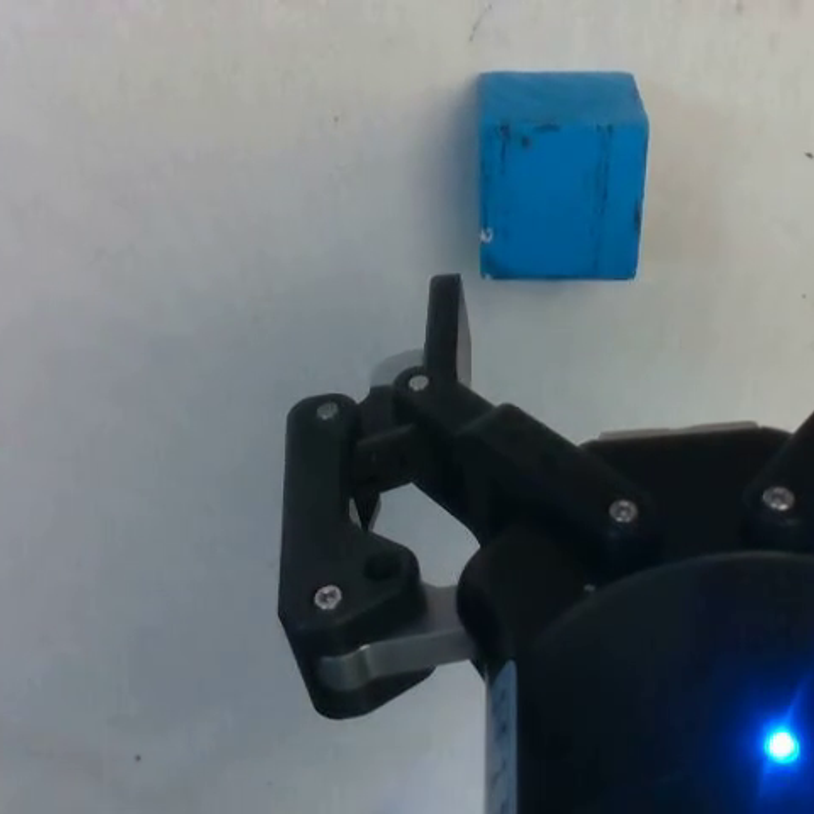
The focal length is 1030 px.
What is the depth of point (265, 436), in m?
0.413
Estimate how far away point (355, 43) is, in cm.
32.9
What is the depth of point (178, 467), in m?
0.421
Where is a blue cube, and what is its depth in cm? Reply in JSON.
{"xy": [562, 173], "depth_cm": 30.1}
